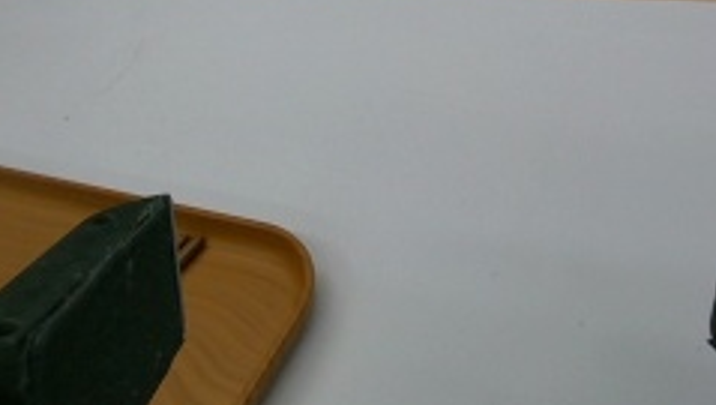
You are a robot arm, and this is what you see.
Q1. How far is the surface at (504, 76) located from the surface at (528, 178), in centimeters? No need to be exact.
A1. Straight line: 8 cm.

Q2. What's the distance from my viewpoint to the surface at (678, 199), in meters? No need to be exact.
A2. The depth is 0.23 m.

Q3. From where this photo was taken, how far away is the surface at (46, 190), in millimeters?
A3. Around 299 mm.

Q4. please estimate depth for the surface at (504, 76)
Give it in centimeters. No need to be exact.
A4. It's roughly 31 cm from the lens.

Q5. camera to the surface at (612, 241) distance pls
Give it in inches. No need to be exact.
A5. It's 9 in away.

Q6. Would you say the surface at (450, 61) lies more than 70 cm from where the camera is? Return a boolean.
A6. False

